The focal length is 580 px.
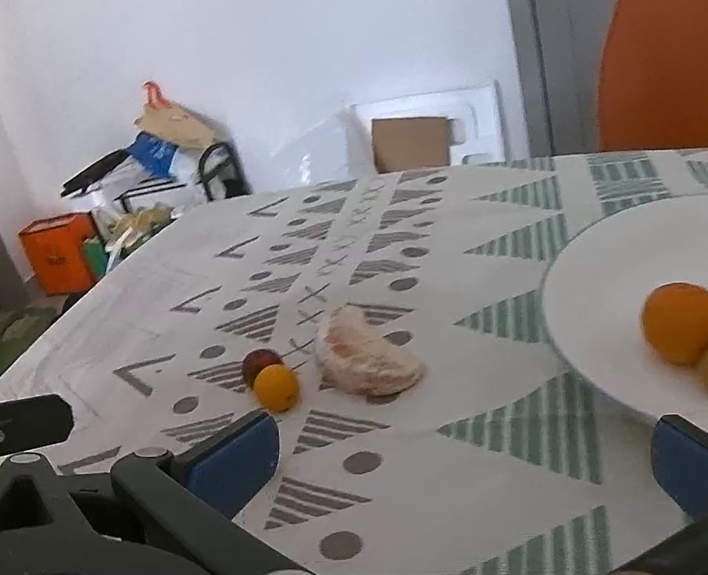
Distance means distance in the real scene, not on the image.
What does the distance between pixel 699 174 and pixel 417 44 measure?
4.505ft

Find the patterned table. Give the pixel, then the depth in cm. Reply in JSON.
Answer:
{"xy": [484, 450], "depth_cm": 25.0}

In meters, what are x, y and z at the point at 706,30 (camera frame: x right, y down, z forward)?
(0.440, -0.339, 0.599)

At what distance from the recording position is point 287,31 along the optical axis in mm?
1725

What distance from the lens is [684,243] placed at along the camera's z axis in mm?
304

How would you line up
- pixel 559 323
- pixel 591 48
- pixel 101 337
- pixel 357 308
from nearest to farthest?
pixel 559 323 → pixel 357 308 → pixel 101 337 → pixel 591 48

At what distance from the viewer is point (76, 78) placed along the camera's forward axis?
2.049 m

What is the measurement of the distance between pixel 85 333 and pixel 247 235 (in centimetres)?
17.7

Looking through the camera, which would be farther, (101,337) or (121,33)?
(121,33)

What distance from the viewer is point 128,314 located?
47.1cm

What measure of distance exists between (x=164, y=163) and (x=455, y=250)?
5.403ft

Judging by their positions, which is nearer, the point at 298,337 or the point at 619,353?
the point at 619,353

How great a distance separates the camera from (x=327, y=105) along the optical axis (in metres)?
1.821

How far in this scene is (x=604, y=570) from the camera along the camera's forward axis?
182mm

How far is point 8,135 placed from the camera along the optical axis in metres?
2.326

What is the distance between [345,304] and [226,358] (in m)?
0.087

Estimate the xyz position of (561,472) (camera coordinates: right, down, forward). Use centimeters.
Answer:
(8.5, 7.9, 22.7)

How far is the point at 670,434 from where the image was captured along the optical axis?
0.105 meters
